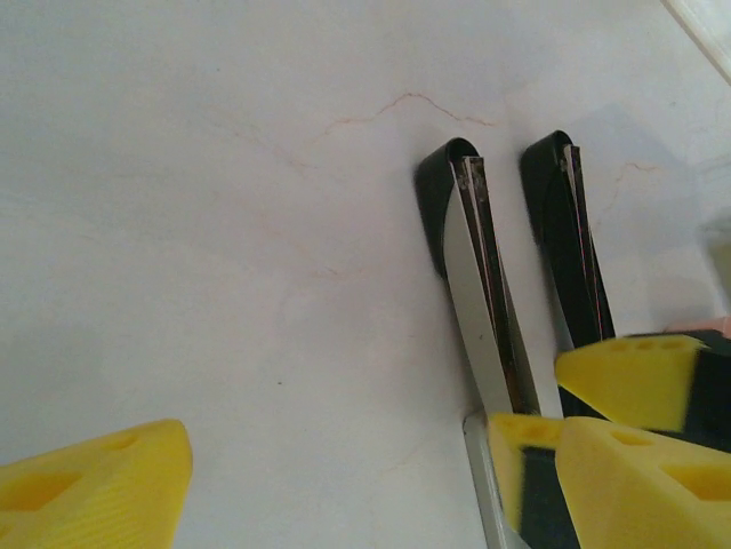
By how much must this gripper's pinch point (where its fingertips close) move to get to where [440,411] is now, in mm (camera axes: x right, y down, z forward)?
(35, 32, 126)

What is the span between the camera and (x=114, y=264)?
149 millimetres

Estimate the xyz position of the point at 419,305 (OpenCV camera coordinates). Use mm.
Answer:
(26, 16, 222)

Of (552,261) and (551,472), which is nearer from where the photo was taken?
(551,472)

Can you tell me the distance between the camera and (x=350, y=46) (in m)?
0.222

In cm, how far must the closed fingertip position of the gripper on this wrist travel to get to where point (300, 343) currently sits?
9.4

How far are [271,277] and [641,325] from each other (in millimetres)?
309

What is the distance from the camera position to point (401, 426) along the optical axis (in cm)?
20.5

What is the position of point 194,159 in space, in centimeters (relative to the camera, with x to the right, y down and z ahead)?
(-6.5, -4.3, 17.0)

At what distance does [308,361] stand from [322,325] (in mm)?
16

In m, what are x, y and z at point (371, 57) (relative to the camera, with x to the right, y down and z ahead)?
(0.003, -0.111, 0.229)

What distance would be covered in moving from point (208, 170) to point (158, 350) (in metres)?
0.069

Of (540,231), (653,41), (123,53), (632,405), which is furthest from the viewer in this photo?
(653,41)

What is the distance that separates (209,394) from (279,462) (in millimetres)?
38

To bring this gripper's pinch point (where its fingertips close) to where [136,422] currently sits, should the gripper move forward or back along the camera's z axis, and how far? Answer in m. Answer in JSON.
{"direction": "forward", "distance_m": 0.052}

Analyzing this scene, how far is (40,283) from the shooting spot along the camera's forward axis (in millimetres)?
137

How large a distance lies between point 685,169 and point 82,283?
20.72 inches

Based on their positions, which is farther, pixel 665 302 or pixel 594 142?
pixel 665 302

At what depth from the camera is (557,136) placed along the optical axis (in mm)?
272

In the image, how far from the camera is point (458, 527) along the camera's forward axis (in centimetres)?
21.6

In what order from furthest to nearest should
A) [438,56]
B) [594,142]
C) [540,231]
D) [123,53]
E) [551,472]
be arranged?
1. [594,142]
2. [540,231]
3. [438,56]
4. [123,53]
5. [551,472]

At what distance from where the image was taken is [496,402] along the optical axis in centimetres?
21.4

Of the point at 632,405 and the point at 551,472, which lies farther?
the point at 632,405

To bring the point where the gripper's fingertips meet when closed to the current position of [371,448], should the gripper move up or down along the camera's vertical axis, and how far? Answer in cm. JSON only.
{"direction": "down", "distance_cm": 4.1}

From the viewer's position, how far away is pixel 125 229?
0.152 metres

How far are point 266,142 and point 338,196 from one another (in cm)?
3.9

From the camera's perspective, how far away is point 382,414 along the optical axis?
7.89 inches
